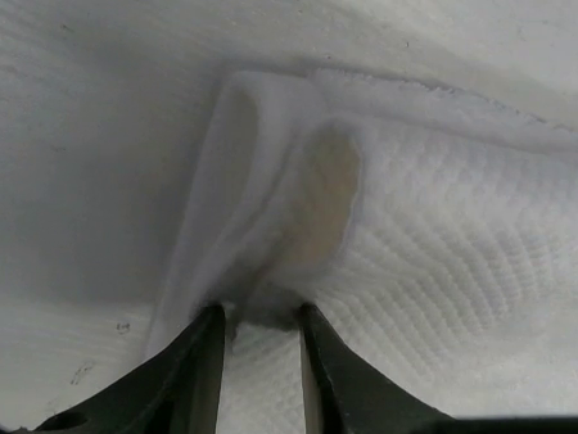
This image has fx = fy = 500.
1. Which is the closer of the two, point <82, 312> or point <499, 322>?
point <82, 312>
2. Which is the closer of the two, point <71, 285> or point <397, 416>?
point <397, 416>
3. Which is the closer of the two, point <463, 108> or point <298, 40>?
point <298, 40>
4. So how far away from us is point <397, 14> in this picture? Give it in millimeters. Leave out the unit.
120
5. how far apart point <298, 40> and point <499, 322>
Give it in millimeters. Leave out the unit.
128
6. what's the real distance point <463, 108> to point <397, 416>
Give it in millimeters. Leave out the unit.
95
